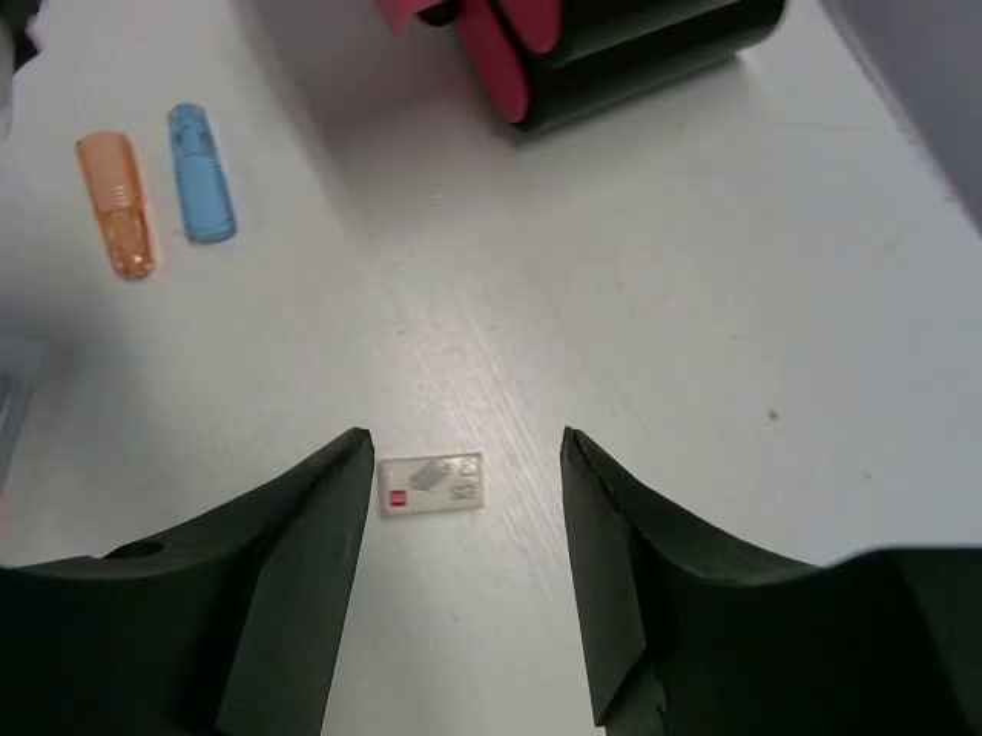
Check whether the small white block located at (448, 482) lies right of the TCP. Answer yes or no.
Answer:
no
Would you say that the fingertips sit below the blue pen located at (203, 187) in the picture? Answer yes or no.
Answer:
yes
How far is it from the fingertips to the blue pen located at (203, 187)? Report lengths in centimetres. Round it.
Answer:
about 27 centimetres
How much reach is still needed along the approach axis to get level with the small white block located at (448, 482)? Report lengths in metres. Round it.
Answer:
about 0.08 metres
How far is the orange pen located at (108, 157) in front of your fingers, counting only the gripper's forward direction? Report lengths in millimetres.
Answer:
about 223 millimetres
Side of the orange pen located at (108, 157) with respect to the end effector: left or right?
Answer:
left
